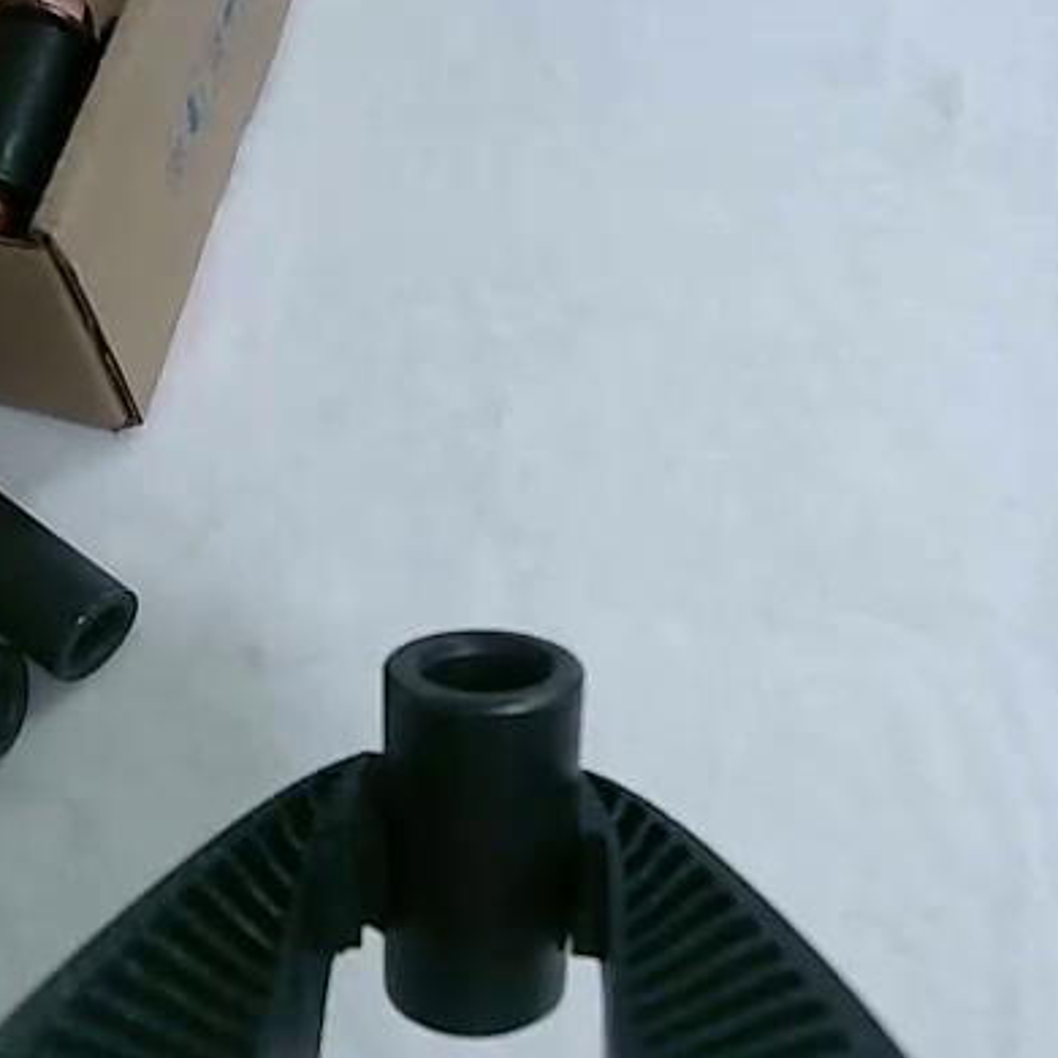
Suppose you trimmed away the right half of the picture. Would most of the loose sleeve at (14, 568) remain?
yes
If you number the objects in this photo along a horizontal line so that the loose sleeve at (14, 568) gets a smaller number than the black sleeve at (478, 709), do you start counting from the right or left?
left
